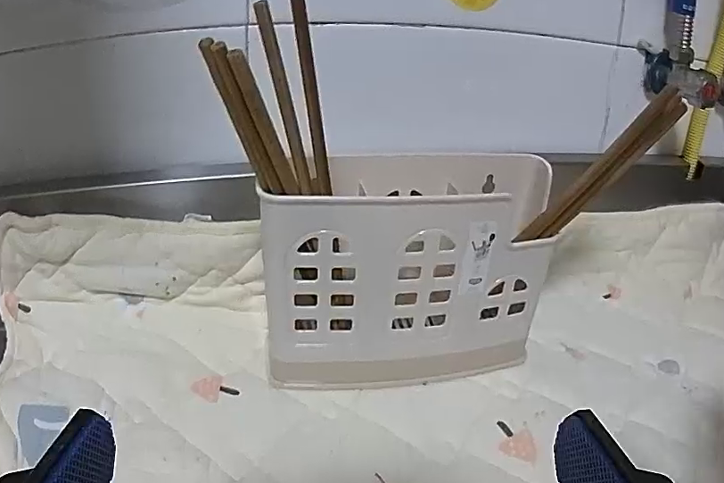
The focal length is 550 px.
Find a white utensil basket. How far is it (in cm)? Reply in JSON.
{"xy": [400, 277], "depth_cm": 32.8}
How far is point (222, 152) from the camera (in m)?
0.413
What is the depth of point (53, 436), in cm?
29.9
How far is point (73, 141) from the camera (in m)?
0.383
